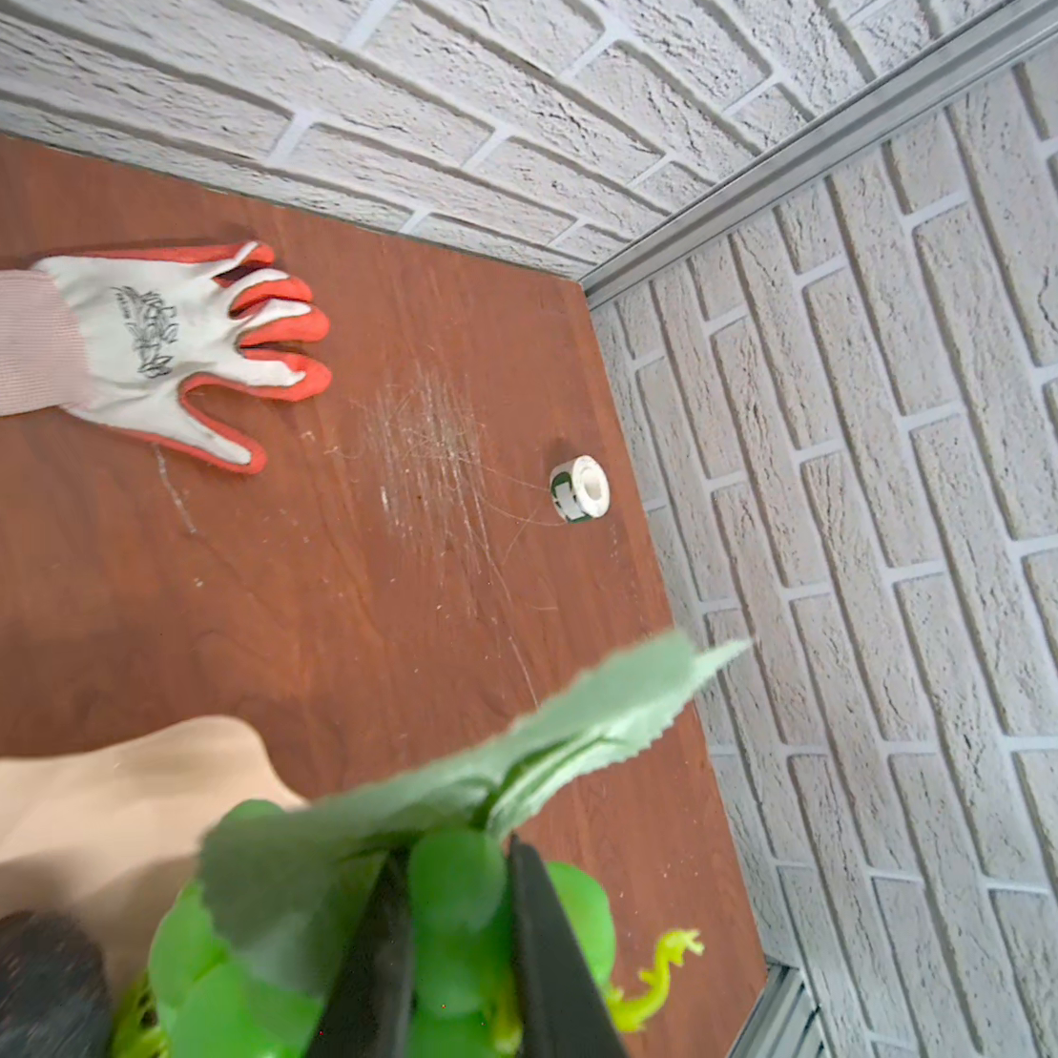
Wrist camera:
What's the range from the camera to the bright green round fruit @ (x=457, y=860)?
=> Somewhere near 83 mm.
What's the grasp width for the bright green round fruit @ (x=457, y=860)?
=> It's about 12 mm across.
